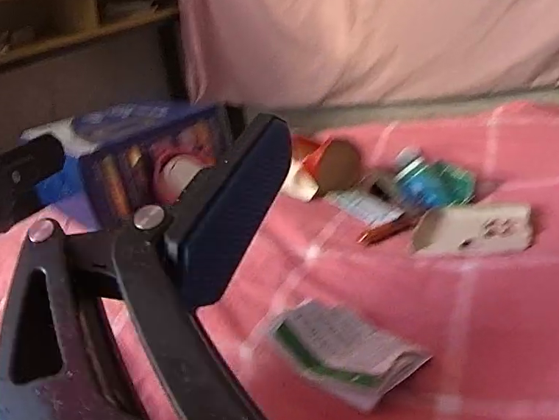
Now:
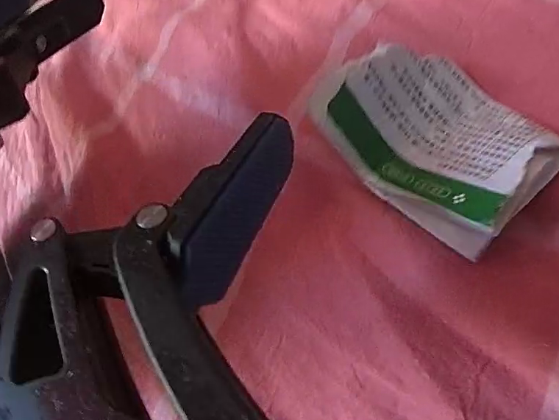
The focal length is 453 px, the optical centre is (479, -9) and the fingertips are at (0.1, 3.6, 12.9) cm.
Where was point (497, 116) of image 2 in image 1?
[382, 338]
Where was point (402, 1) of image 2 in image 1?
[319, 271]
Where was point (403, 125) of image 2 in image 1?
[322, 345]
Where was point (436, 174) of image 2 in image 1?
[344, 368]
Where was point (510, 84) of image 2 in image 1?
[389, 320]
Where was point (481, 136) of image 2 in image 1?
[371, 349]
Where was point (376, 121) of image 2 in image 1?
[305, 342]
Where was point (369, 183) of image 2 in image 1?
[303, 375]
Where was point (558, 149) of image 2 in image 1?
[421, 353]
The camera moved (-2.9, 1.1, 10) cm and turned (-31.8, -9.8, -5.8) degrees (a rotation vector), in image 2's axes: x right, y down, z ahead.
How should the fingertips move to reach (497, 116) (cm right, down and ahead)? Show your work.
Same point in image 1: (382, 338)
Lens distortion: too large to triangulate
Depth ≈ 13.4 cm
Right of the camera = (x - centre x) * depth / focal length = (497 - 479) * 13.4 / 453 = 0.5 cm
Down from the camera = (y - centre y) * depth / focal length = (116 - (-9)) * 13.4 / 453 = 3.7 cm
Offset = (right, down, depth) - fingertips = (0.5, 3.7, 13.4) - (0.1, 3.6, 12.9) = (0.4, 0.1, 0.5) cm
Between the fingers? yes
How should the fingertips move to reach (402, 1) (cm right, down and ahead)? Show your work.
Same point in image 1: (319, 271)
Lens distortion: too large to triangulate
Depth ≈ 18.9 cm
Right of the camera = (x - centre x) * depth / focal length = (402 - 479) * 18.9 / 453 = -3.2 cm
Down from the camera = (y - centre y) * depth / focal length = (1 - (-9)) * 18.9 / 453 = 0.4 cm
Offset = (right, down, depth) - fingertips = (-3.2, 0.4, 18.9) - (0.1, 3.6, 12.9) = (-3.3, -3.2, 6.0) cm
Between the fingers? no
